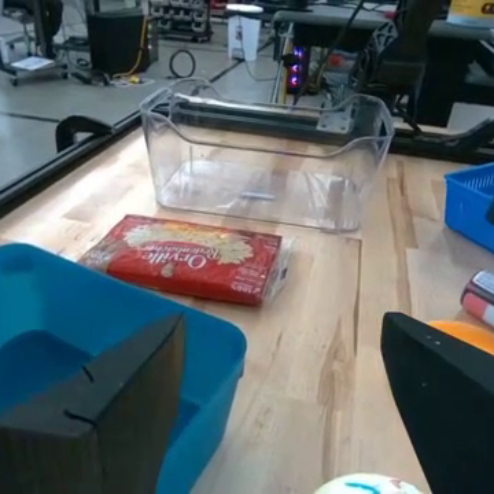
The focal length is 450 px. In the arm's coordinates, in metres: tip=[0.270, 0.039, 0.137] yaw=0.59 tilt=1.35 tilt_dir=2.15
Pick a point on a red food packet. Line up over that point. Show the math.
Red food packet: pixel (183, 258)
Going straight down, the gripper lands: below the picture
Error right in the picture: about -0.058 m
Error up in the picture: about 0.226 m
Picture right, in the arm's axes = (cos(yaw), sin(yaw)) = (cos(0.59), sin(0.59)) = (0.831, 0.556)
Picture up, in the arm's axes = (-sin(yaw), cos(yaw)) = (-0.556, 0.831)
Move = error right * picture right + error up * picture up = -0.058 * (0.831, 0.556) + 0.226 * (-0.556, 0.831) = (-0.174, 0.156) m
Target = tip + move = (0.270, 0.039) + (-0.174, 0.156) = (0.096, 0.195) m
Distance to move = sqrt((-0.174)^2 + 0.156^2) = 0.234 m
Already lined up (within 0.02 m)? 0.234 >= 0.02, so no
